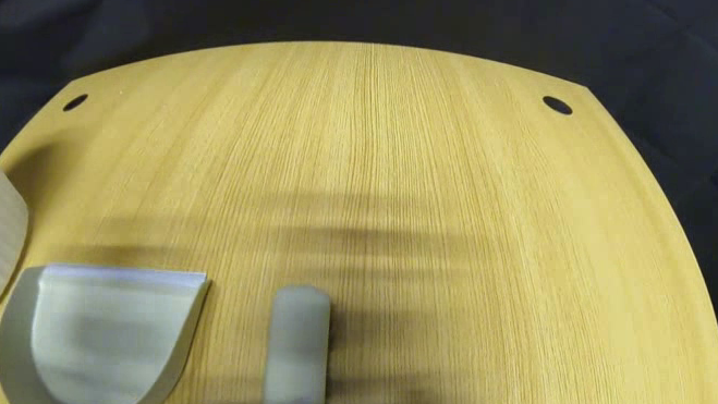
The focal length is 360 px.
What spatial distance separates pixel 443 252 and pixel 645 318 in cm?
21.3

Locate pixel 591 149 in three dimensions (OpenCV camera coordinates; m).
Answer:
(0.308, -0.100, 0.398)

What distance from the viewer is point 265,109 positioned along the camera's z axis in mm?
397

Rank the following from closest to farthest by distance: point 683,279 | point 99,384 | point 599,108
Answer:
point 99,384 < point 683,279 < point 599,108

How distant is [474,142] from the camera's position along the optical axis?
14.69 inches

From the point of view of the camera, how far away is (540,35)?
1.647 feet

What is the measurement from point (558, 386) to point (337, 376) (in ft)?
0.532

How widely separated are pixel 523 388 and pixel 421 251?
0.142 m

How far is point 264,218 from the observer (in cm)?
28.2

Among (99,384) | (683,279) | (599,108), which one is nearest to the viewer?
(99,384)

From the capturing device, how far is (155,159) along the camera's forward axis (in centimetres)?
33.5

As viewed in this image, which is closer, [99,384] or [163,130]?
[99,384]

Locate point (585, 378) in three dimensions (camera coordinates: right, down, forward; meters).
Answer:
(0.173, 0.142, 0.190)

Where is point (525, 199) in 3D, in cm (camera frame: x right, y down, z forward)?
(16.1, -0.9, 31.5)

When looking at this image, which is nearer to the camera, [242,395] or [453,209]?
[242,395]

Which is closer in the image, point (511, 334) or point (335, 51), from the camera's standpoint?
point (511, 334)

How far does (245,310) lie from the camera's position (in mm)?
224

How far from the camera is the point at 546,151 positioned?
37.8 cm

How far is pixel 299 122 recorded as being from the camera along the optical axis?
377 millimetres

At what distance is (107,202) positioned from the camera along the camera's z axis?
0.293 metres

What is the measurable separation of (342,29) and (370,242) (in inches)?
19.11

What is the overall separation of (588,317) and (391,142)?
0.267 metres

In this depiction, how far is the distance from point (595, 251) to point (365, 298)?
0.228 metres
